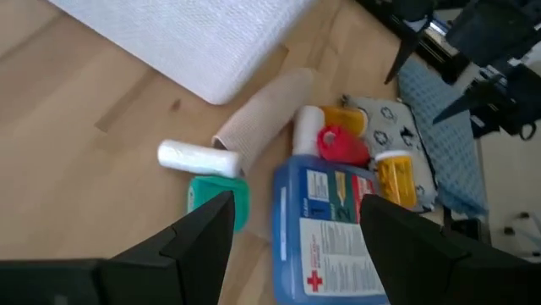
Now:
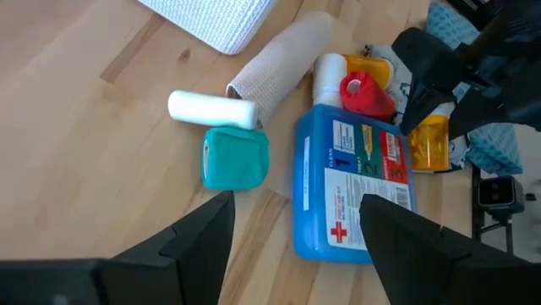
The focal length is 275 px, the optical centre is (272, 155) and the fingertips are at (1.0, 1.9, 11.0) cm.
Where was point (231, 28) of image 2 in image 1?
[219, 84]
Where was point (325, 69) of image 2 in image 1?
[304, 121]
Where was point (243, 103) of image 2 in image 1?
[227, 154]
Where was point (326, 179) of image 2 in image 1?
[301, 228]
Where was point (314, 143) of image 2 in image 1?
[290, 194]
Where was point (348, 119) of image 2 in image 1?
[324, 168]
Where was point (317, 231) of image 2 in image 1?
[294, 280]
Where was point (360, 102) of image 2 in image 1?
[335, 152]
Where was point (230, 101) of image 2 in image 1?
[215, 151]
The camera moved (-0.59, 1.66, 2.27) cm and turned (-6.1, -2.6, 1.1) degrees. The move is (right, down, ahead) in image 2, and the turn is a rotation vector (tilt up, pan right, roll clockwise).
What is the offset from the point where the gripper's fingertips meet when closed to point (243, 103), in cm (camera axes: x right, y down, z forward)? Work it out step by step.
Same point in image 1: (227, 154)
Lens distortion: small
With the camera's turn undone = (227, 154) rotated by (6.1, 2.6, -1.1) degrees = (239, 125)
Parallax in y = 125 - 103 = 22 px
Pixels from centre = 125 - 155 = -30 px
Depth = (focal length * move down - pixels from centre * move ahead) / parallax = (275 * 1.66 - (-30) * 2.27) / 22 = (456.5 - (-68.1)) / 22 = 524.6 / 22 = 23.8 cm
Right of the camera = (x - centre x) * depth / focal length = (243 - 272) * 23.8 / 275 = -2.5 cm
Down from the camera = (y - centre y) * depth / focal length = (103 - 155) * 23.8 / 275 = -4.5 cm
From the fingertips = (right, down, depth) - fingertips = (-2.5, -4.5, 23.8) - (1.0, 1.9, 11.0) = (-3.5, -6.4, 12.8) cm
Would the fingertips close on that exact spot? no
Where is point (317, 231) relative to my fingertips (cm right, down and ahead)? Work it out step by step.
Same point in image 1: (294, 280)
Lens distortion: small, but the shift is too small to rely on once the turn is undone
Estimated depth ~ 23.7 cm
Right of the camera = (x - centre x) * depth / focal length = (317 - 272) * 23.7 / 275 = 3.9 cm
Down from the camera = (y - centre y) * depth / focal length = (231 - 155) * 23.7 / 275 = 6.5 cm
From the fingertips = (right, down, depth) - fingertips = (3.9, 6.5, 23.7) - (1.0, 1.9, 11.0) = (2.9, 4.6, 12.7) cm
Would the fingertips close on that exact spot? no
